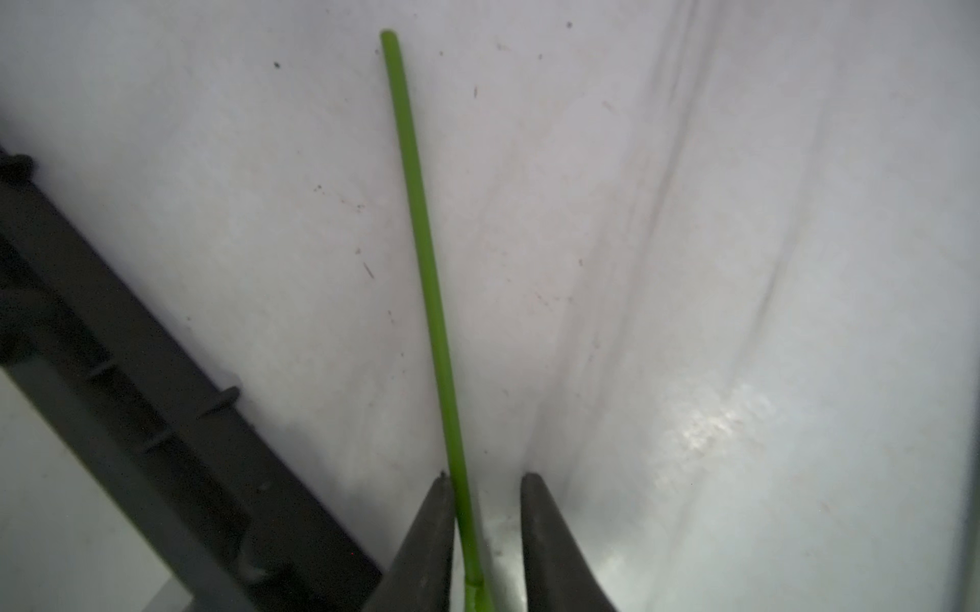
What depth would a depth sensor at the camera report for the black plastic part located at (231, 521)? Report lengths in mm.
90 millimetres.
